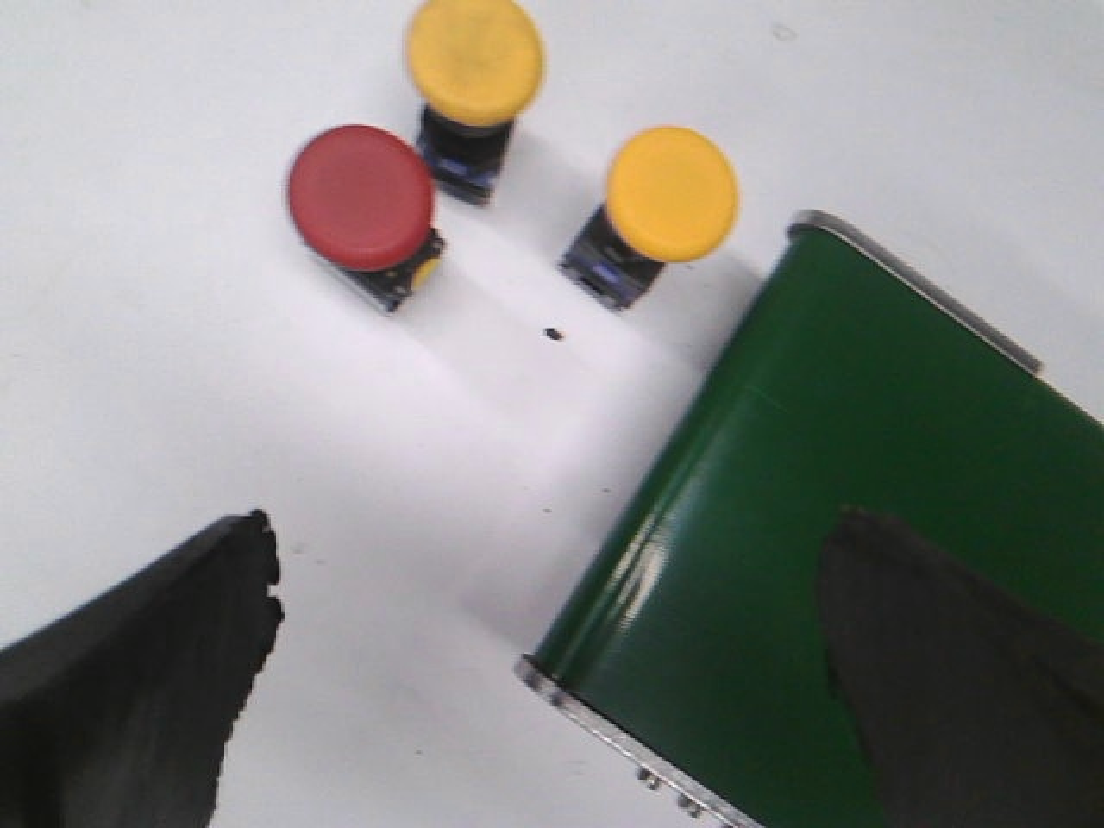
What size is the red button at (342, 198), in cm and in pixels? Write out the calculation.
Real span ≈ 3.7 cm
Endpoints: (288, 198), (432, 198)
Span in pixels = 432 - 288 = 144 px
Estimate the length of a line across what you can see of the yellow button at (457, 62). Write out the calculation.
Real span ≈ 3.6 cm
Endpoints: (407, 62), (542, 62)
Span in pixels = 542 - 407 = 135 px
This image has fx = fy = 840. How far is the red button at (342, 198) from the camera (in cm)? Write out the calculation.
Distance from the camera = focal length * real span / span in pixels = 840 * 3.7 / 144 = 21.6 cm
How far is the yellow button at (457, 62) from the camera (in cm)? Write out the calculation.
Distance from the camera = focal length * real span / span in pixels = 840 * 3.6 / 135 = 22.4 cm
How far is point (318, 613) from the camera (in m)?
0.282
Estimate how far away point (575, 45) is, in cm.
31.5
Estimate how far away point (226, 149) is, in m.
0.292
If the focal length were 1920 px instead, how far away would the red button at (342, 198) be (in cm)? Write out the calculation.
Distance from the camera = focal length * real span / span in pixels = 1920 * 3.7 / 144 = 49.3 cm
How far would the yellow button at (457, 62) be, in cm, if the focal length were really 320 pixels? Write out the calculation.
Distance from the camera = focal length * real span / span in pixels = 320 * 3.6 / 135 = 8.5 cm
